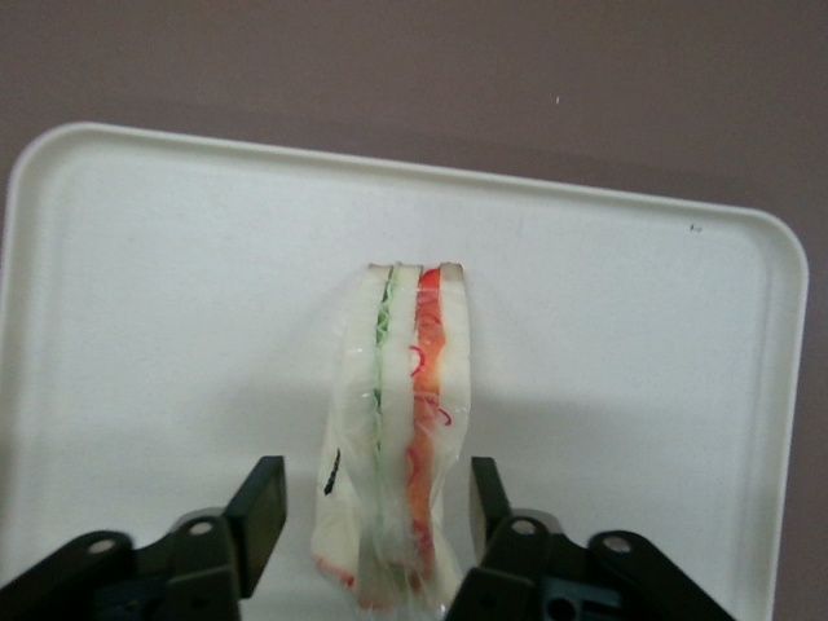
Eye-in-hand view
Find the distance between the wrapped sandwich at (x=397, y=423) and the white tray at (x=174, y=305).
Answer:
~5.0 in.
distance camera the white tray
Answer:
~9.2 in.
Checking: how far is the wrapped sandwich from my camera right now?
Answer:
~7.0 in.
